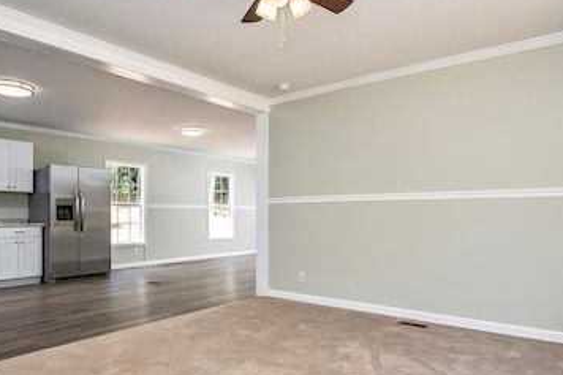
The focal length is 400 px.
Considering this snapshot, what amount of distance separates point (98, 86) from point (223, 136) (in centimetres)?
306

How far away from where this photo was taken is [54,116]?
20.3 feet

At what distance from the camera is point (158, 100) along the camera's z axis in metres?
5.31

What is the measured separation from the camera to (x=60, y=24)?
323 cm

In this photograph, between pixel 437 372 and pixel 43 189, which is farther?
pixel 43 189

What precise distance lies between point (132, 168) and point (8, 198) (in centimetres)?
222

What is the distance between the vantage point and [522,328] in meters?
3.24

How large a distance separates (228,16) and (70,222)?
5159mm

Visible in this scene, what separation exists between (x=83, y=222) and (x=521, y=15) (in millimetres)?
6655

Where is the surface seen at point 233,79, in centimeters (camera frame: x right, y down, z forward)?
(-51, -115, 446)

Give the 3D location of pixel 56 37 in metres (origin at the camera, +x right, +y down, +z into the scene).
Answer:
(-1.74, -1.15, 3.27)

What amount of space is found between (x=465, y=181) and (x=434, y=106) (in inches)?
30.8

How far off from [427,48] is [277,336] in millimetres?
2809

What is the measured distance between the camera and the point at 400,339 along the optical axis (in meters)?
3.20

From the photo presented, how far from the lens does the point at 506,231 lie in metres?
3.40

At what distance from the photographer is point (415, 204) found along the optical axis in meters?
3.95

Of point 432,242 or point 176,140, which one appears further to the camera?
point 176,140

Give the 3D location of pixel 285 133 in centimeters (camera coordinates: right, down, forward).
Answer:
(6, -65, 508)

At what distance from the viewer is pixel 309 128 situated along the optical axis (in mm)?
4849

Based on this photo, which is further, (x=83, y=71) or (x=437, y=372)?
(x=83, y=71)

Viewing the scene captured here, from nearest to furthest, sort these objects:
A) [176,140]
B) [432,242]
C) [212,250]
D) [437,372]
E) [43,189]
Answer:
[437,372] → [432,242] → [43,189] → [176,140] → [212,250]

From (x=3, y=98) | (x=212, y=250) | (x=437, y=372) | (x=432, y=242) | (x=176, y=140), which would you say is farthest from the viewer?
(x=212, y=250)

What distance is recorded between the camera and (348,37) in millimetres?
3353
